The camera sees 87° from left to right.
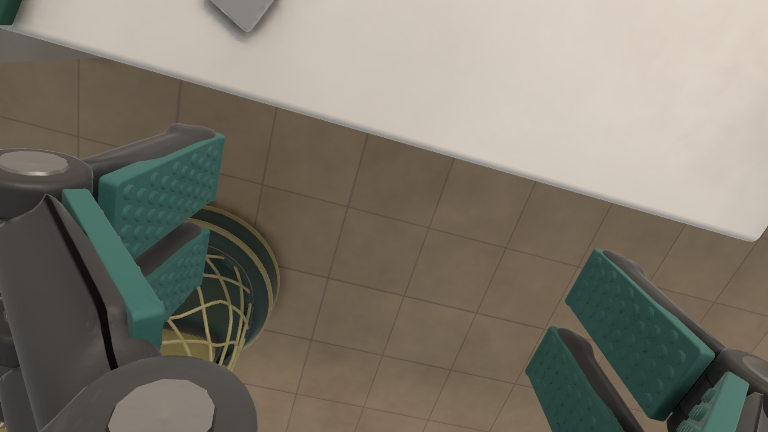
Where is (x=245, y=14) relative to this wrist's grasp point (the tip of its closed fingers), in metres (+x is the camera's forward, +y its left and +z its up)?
(0.236, 0.126, 0.195)

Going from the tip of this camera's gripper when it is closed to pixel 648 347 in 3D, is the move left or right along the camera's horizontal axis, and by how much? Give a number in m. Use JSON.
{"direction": "right", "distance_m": 0.059}

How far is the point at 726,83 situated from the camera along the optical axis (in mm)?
407

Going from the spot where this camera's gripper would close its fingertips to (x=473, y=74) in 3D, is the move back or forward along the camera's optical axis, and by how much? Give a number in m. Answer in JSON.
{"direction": "forward", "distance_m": 0.271}

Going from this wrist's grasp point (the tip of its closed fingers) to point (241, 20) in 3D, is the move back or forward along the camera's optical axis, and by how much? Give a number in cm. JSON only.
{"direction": "forward", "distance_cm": 23.8}

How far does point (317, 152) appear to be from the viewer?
1.359 m

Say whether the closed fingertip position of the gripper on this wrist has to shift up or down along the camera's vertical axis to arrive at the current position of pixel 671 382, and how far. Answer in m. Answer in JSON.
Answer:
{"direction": "down", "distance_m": 0.020}

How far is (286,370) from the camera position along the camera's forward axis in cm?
171.6

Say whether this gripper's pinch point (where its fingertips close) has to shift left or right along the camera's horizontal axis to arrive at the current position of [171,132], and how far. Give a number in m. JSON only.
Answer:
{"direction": "left", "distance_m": 0.056}

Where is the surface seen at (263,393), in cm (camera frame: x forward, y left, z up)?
(176.2, 52.0, -76.5)

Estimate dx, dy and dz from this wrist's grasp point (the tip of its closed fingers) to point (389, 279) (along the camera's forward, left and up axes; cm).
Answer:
(142.6, -1.9, -22.6)

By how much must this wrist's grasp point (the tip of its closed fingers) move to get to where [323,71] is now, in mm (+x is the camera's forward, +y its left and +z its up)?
(267, 61, 155)

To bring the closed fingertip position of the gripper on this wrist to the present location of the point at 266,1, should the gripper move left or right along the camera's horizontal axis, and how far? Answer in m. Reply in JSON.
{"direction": "left", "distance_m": 0.106}

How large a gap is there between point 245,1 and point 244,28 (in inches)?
0.86

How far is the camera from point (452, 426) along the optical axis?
73.30 inches

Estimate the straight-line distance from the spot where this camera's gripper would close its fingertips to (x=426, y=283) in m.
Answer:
1.466

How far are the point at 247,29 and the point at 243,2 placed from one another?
22 mm

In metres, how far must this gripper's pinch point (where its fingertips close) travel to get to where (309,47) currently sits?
0.320

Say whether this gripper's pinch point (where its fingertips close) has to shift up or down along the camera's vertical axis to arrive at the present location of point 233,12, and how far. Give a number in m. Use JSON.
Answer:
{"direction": "up", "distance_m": 0.196}

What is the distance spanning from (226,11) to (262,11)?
31mm
